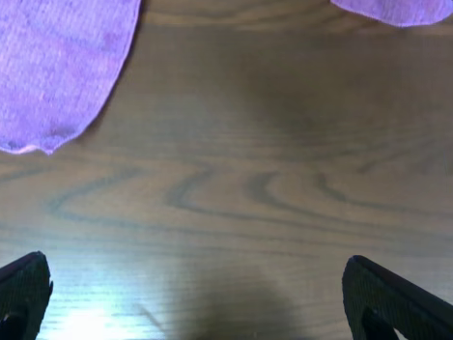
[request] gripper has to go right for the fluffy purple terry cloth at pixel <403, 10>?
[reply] Yes.
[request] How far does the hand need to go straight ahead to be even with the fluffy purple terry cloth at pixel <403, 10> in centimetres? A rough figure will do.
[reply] Approx. 33 cm.
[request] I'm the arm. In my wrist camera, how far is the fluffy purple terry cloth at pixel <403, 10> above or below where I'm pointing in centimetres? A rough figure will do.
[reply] Shift 8 cm up to line up.
